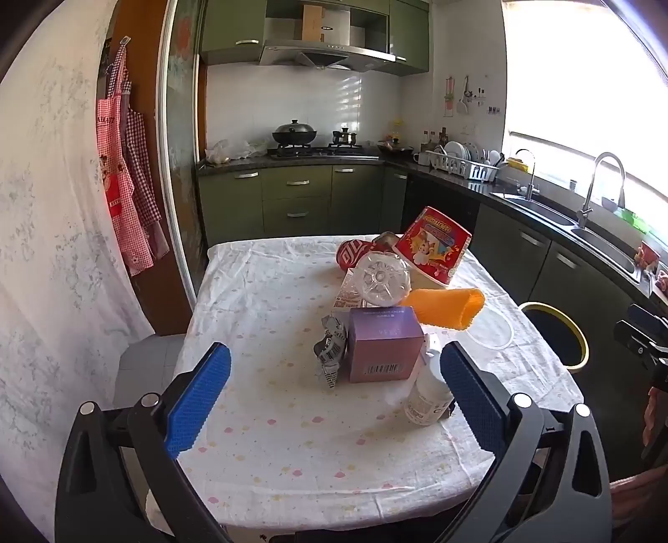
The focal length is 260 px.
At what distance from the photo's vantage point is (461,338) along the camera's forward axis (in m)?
0.352

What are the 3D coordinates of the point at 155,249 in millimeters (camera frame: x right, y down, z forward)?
(-787, -119, 948)

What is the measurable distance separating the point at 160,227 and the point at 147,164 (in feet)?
0.916

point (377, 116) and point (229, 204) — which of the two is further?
point (377, 116)

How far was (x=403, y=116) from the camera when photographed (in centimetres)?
194.5

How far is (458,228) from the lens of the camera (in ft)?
1.307

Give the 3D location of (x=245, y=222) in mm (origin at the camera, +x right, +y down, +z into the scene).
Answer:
(-558, -350, 1586)

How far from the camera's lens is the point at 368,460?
0.206m

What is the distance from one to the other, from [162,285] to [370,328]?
1135 mm

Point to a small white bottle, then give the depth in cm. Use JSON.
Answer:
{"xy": [430, 389], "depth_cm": 21.0}

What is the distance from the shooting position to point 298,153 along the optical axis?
1.641 meters

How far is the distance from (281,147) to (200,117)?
27.58 inches

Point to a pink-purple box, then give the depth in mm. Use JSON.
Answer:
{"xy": [382, 345], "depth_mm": 260}

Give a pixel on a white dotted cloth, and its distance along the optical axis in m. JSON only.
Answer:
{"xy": [259, 418], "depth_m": 0.243}

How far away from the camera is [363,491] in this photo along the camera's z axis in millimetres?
177

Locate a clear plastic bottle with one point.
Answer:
(380, 278)

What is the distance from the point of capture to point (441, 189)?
1.217 m

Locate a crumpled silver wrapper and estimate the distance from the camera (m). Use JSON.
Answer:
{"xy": [332, 353], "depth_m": 0.271}

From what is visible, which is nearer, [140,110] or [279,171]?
[140,110]

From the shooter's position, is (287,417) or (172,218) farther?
(172,218)

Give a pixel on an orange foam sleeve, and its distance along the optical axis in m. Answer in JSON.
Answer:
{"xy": [445, 309], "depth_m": 0.265}

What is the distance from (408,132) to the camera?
193.2 centimetres

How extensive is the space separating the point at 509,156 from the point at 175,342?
7.534 feet
